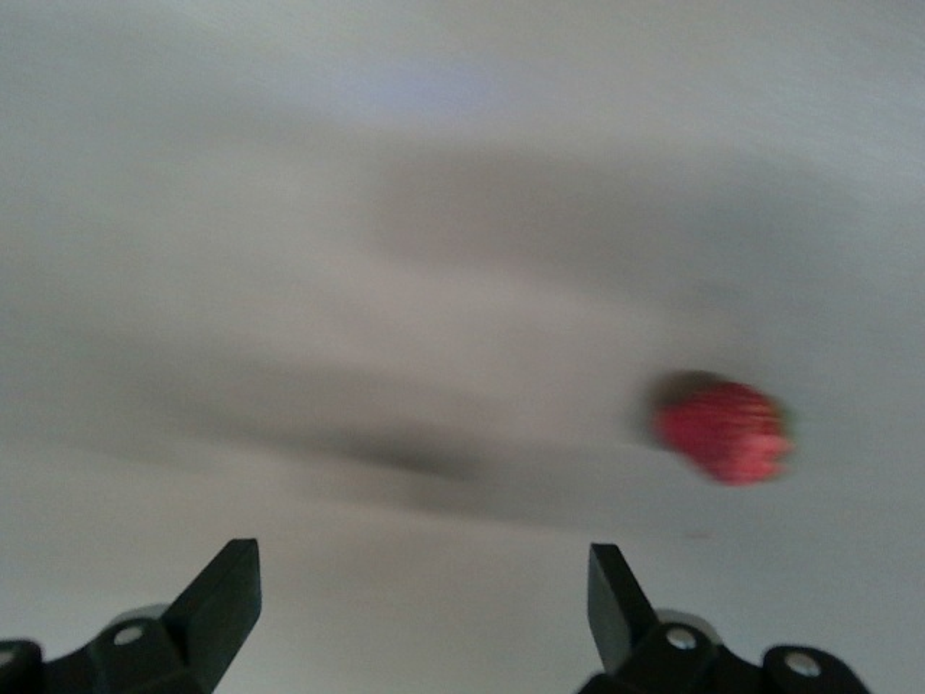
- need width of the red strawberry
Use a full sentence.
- To grasp the red strawberry, the gripper must open about 3.4 centimetres.
